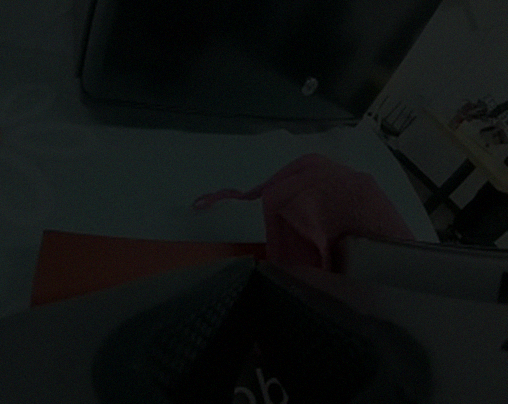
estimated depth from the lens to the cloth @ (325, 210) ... 15 centimeters
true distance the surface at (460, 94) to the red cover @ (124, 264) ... 286 centimeters
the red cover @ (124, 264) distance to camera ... 12 centimeters
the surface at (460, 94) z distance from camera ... 206 centimeters
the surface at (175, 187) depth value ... 21 centimeters
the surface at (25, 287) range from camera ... 12 centimeters
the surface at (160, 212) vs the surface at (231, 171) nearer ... the surface at (160, 212)
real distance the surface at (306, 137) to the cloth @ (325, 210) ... 22 centimeters
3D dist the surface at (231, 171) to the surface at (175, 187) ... 6 centimeters
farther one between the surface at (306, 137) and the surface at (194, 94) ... the surface at (306, 137)
